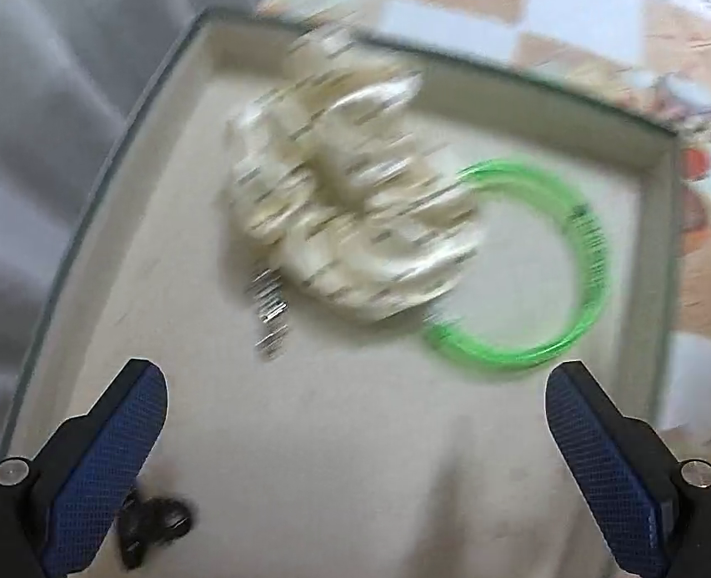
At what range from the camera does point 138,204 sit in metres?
0.199

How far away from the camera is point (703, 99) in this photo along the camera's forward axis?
0.687 ft

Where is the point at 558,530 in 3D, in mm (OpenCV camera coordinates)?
(75, 92, 167)

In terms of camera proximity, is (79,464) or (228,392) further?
(228,392)

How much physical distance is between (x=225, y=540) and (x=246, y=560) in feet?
0.036

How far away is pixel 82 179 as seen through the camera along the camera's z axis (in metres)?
0.526

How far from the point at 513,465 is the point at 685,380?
84 millimetres

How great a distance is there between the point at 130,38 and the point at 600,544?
565mm

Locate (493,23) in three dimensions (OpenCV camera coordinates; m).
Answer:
(0.069, -0.129, 0.223)

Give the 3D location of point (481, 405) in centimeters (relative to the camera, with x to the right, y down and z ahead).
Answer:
(4.5, 4.3, 17.9)

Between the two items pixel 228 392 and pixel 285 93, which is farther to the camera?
pixel 228 392

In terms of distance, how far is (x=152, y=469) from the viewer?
17.9cm

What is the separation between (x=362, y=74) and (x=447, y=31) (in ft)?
0.323

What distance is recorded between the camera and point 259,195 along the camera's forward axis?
0.527 ft

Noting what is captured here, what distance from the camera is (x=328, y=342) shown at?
0.613 ft

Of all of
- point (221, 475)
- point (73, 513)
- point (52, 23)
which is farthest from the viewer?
point (52, 23)

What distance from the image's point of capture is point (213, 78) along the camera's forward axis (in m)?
0.218

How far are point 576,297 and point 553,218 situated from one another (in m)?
0.033

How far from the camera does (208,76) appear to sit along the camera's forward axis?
21.7cm

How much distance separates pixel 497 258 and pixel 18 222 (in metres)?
0.487

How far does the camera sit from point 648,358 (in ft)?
0.524

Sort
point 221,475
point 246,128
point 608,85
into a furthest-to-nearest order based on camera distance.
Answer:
point 608,85 → point 221,475 → point 246,128

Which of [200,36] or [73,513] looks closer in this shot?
[73,513]
